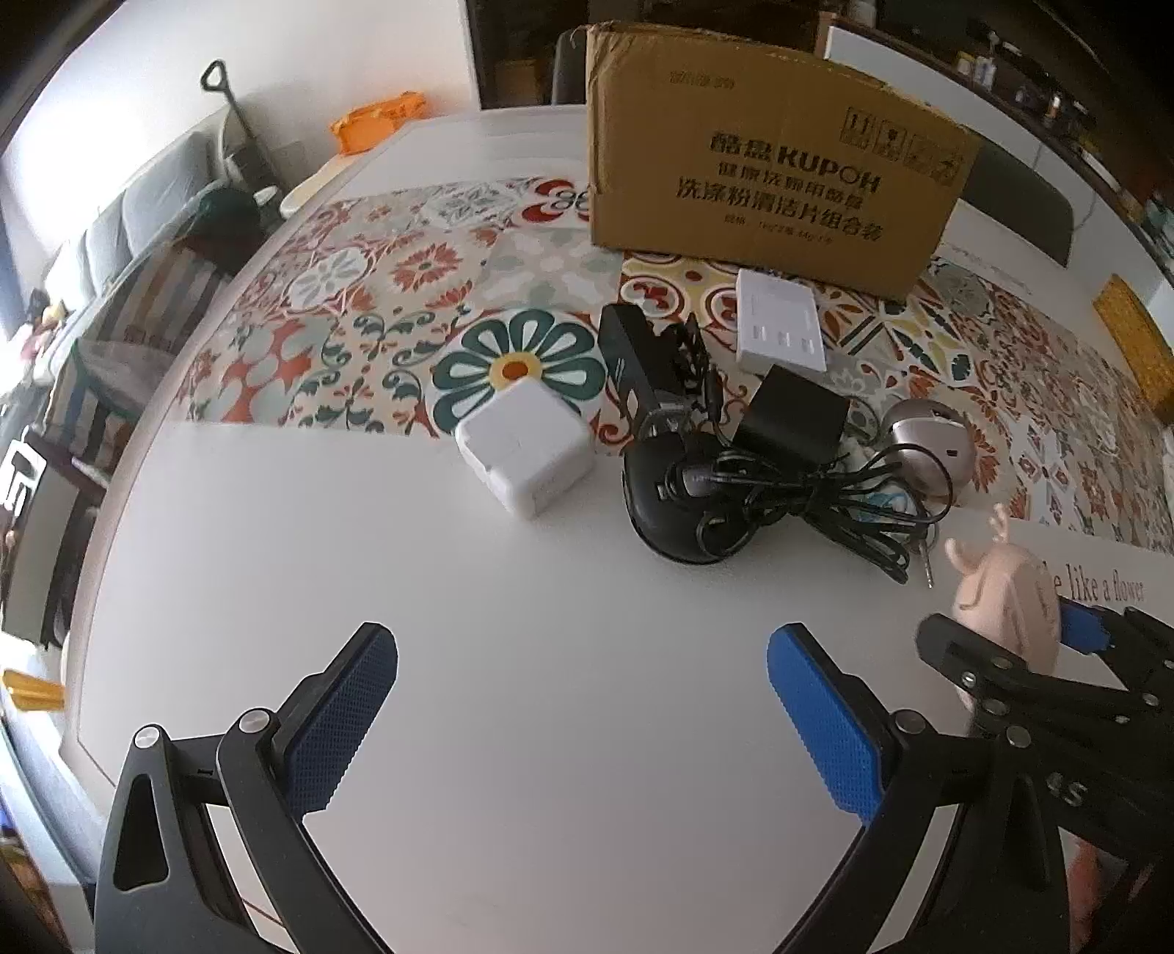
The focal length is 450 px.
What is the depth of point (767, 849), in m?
0.124
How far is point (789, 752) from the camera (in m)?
0.141
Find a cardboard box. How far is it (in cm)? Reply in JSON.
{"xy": [731, 150], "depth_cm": 18.2}
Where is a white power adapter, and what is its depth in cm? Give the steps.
Pixel: (523, 442)
Opposite edges: (490, 400), (564, 489)
Size in the image = √((564 − 490)² + (489 − 400)²) = 116 px
Real size ≈ 4.7 cm
Depth = focal length × real size ÷ size in the image = 450 × 4.7 ÷ 116 = 18.2 cm
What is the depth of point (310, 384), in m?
0.227
